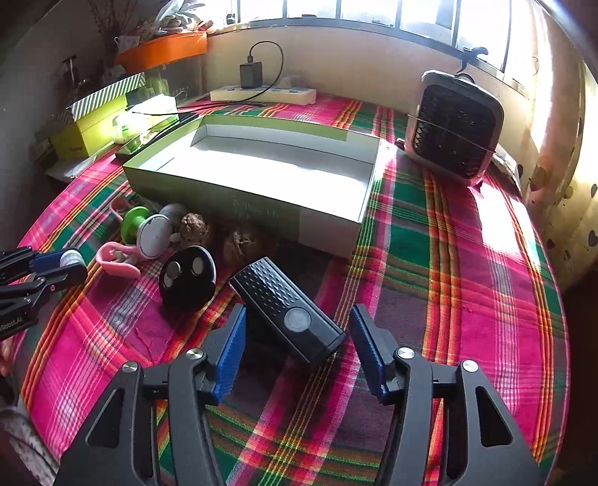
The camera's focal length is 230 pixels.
Distance from camera: which is greater, the spot at pixel [363, 249] or the spot at pixel [431, 351]? My answer is the spot at pixel [363, 249].
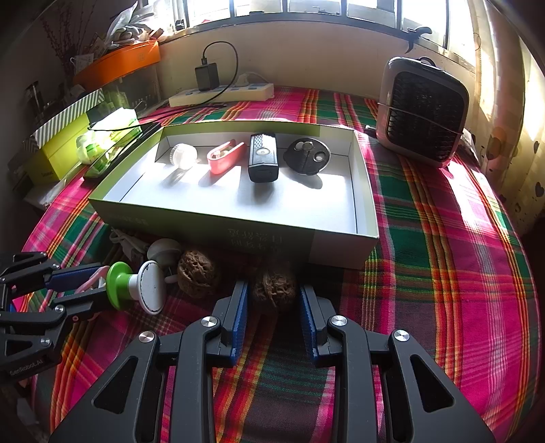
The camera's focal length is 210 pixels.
Distance from camera: which is greater, the spot at pixel [313, 361] or the spot at pixel [423, 193]? My answer is the spot at pixel [423, 193].
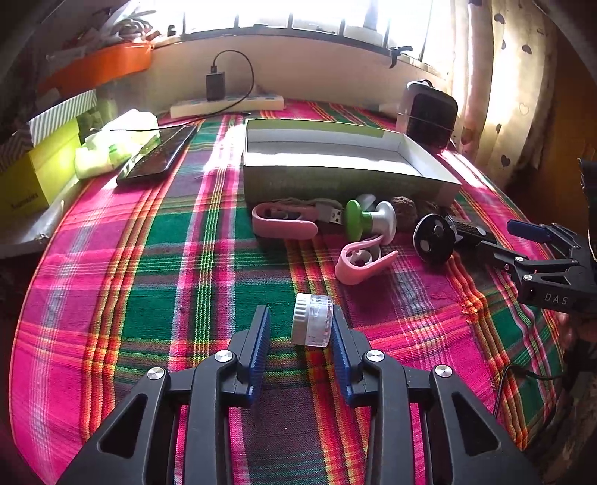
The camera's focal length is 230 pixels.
Distance from camera: which is greater, the spot at pixel [326, 324] or the spot at pixel [458, 244]? My answer is the spot at pixel [458, 244].
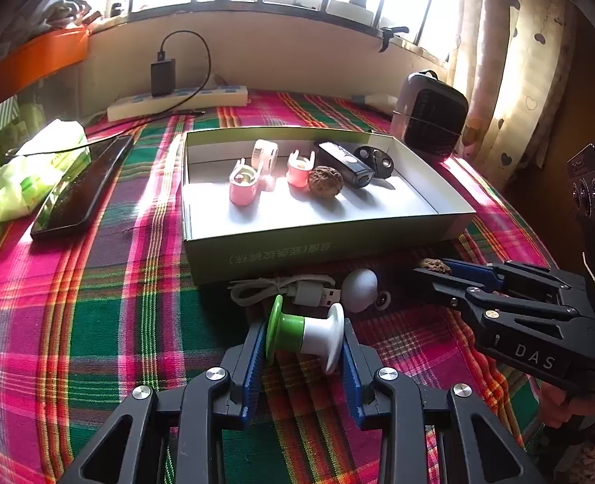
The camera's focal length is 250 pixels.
Distance from camera: which is greater, the spot at pixel [119, 208] or the spot at pixel [368, 299]? My answer is the spot at pixel [119, 208].
